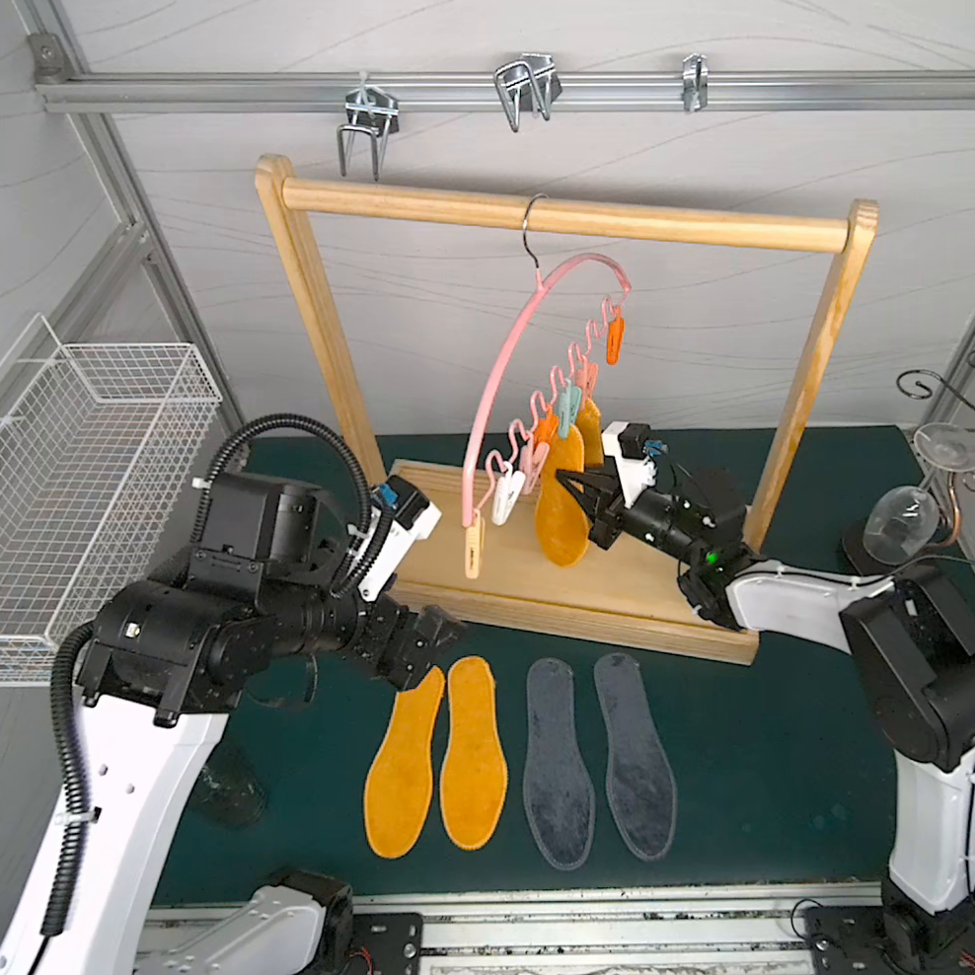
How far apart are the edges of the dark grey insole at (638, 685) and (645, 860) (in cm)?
20.4
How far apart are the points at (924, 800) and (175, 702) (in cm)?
56.6
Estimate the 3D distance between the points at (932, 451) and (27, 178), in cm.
100.6
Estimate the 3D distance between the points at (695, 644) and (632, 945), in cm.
35.4
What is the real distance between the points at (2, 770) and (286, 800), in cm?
28.1
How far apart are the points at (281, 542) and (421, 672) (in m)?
0.153
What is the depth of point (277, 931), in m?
0.581
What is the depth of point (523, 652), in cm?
98.4
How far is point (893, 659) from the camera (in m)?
0.537
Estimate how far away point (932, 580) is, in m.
0.571
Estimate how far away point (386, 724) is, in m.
0.907
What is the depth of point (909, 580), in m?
0.574
